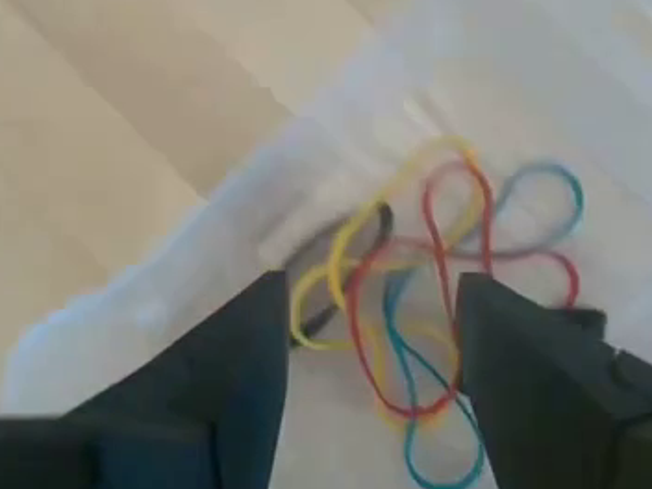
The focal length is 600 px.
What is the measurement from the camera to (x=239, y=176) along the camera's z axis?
8.97 inches

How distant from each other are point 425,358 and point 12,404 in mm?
156

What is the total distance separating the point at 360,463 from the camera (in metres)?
0.222

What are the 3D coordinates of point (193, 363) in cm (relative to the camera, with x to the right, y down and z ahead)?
(-1.5, 1.4, 7.1)

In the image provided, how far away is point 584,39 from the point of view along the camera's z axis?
223 millimetres

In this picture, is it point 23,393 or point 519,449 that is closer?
point 519,449

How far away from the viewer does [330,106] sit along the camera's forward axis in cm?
22.7

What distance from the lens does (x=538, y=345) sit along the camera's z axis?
0.077 m

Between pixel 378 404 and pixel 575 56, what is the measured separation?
0.147m

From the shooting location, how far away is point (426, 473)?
221 mm

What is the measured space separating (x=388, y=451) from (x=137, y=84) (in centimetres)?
16.7

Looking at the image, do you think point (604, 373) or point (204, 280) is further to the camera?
point (204, 280)

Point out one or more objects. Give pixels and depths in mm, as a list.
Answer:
- bin [188,276]: 228 mm

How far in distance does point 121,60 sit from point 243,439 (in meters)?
0.198

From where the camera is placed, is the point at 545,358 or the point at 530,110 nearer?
the point at 545,358

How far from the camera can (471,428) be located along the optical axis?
221 mm

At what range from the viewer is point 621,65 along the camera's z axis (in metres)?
0.222

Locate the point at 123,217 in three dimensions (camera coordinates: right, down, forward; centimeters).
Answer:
(-7.8, -1.0, 23.0)
